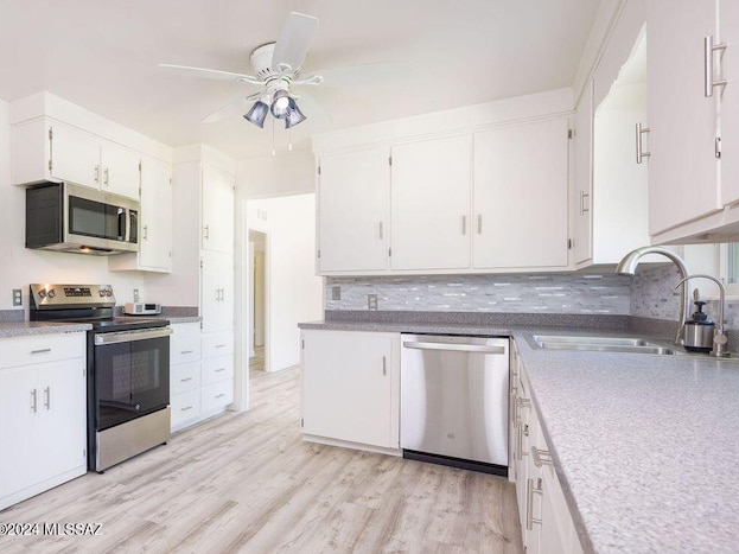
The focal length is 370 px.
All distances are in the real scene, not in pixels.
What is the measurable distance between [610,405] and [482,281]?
2.08 m

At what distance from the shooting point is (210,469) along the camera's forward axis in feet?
7.76

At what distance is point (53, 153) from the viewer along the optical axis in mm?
2504

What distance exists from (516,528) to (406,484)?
0.63 meters

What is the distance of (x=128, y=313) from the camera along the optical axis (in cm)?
320

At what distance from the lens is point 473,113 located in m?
2.57

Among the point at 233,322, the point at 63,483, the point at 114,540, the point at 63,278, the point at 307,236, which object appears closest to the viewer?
the point at 114,540

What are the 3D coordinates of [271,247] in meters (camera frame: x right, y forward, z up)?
(-1.32, 5.03, 0.40)

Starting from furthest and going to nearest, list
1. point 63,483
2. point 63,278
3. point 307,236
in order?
point 307,236
point 63,278
point 63,483

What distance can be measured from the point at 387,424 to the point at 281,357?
3.09 meters

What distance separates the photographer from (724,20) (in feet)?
2.41

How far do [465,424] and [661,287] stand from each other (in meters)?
1.32

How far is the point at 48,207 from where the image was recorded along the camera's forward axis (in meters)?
2.56

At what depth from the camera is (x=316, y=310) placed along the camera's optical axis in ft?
19.5

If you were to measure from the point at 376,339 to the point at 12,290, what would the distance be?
97.8 inches

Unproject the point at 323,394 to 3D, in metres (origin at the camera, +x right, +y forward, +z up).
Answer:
(-0.34, 2.72, -0.85)

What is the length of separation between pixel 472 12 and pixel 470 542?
2.39m

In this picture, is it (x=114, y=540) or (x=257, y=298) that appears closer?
(x=114, y=540)

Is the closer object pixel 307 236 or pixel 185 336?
pixel 185 336

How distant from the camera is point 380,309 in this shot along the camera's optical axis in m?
3.08

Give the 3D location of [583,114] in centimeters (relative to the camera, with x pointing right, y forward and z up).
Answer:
(122, 214, 93)

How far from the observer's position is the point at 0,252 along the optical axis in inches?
98.3

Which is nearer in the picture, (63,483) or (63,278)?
(63,483)
